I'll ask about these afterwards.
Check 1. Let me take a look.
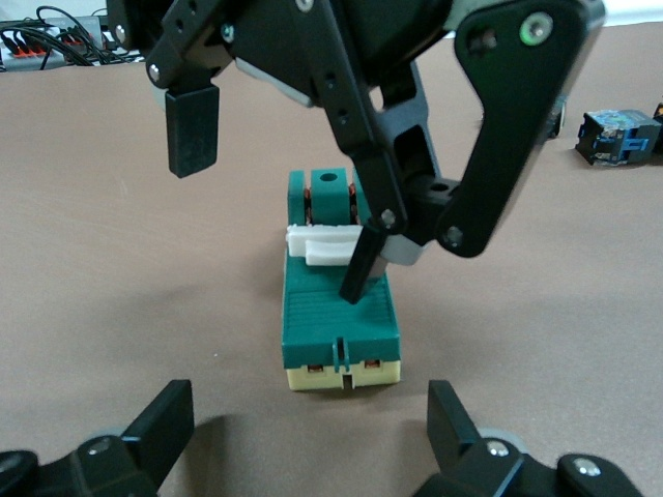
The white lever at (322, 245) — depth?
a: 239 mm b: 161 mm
b
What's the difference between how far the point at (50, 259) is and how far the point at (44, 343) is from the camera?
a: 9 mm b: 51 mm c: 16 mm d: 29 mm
b
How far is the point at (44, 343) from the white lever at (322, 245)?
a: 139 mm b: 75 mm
a
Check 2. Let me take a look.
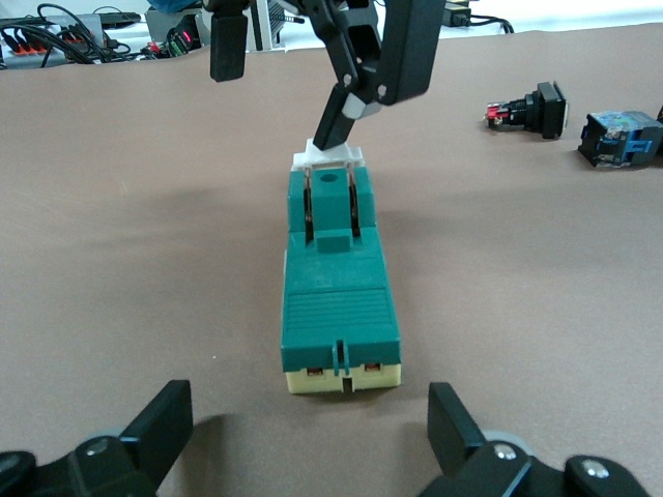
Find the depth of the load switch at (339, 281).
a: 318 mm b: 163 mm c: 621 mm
b
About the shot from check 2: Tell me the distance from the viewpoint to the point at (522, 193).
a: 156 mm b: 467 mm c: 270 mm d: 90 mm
c
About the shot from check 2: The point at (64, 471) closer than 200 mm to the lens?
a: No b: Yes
b
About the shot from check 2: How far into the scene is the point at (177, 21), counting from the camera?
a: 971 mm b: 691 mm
b
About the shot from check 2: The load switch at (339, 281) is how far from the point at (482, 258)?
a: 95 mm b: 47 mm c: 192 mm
a
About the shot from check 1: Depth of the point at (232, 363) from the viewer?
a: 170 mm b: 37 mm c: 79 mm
a
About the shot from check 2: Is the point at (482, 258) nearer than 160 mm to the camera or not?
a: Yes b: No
b
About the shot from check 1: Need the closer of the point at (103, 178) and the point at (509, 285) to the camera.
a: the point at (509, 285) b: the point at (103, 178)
a
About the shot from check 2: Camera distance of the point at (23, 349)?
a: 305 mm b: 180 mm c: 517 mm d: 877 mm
b
